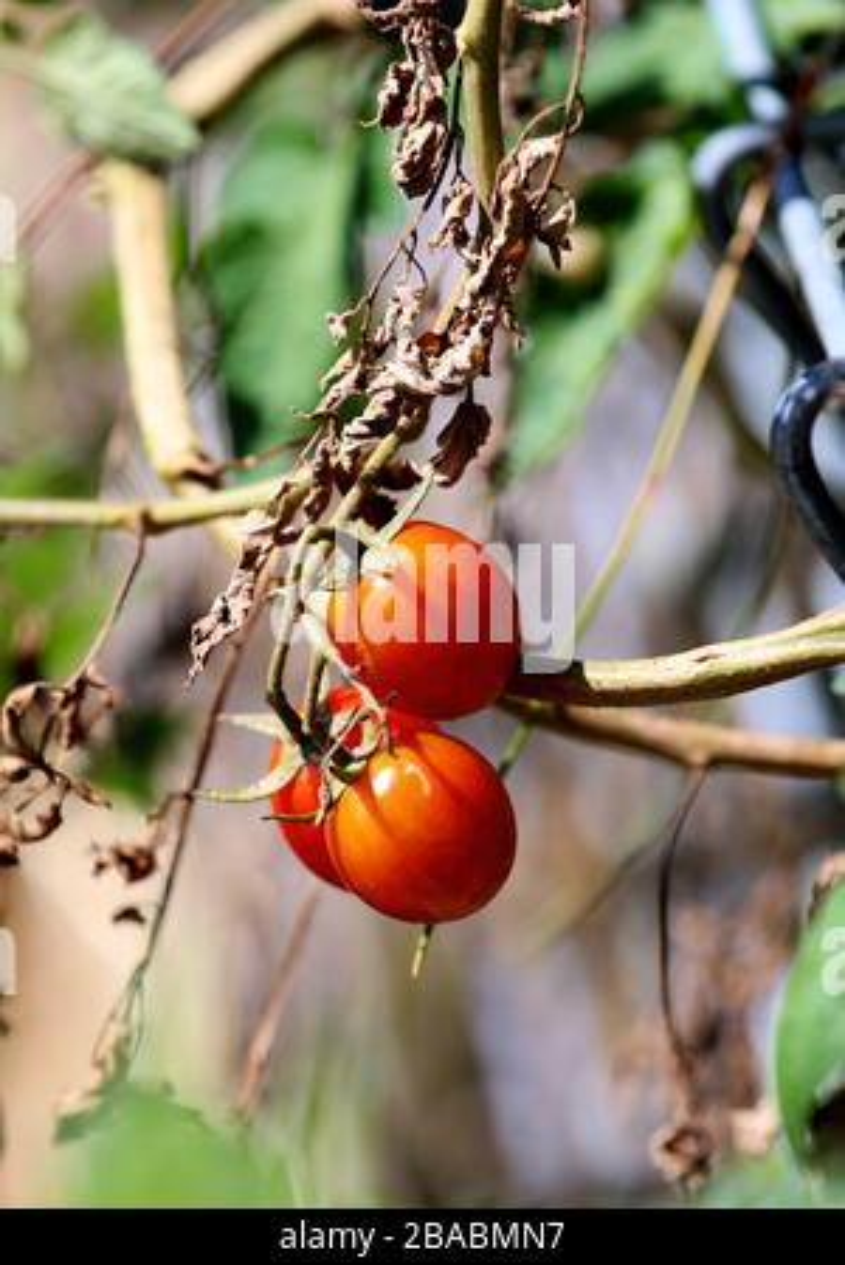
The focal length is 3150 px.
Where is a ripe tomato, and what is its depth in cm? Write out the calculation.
Pixel: (314, 779)
Opposite edges: (297, 855), (359, 694)
Apparent span = sqrt((359 - 297)^2 + (855 - 694)^2) = 173 px
Actual span ≈ 2.4 cm
Distance = focal length * actual span / apparent span = 3150 * 2.4 / 173 = 43.7 cm
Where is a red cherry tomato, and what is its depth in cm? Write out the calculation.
Pixel: (429, 624)
Opposite edges: (392, 542), (471, 711)
Apparent span = sqrt((471 - 392)^2 + (711 - 542)^2) = 187 px
Actual span ≈ 2.5 cm
Distance = focal length * actual span / apparent span = 3150 * 2.5 / 187 = 42.1 cm
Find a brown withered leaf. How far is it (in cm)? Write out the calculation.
Pixel: (460, 440)
Opposite edges: (440, 483), (480, 404)
Apparent span = sqrt((480 - 440)^2 + (483 - 404)^2) = 89 px
Actual span ≈ 1.2 cm
Distance = focal length * actual span / apparent span = 3150 * 1.2 / 89 = 42.5 cm
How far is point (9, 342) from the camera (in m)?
0.655
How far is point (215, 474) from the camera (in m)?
0.555
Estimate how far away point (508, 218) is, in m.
0.416
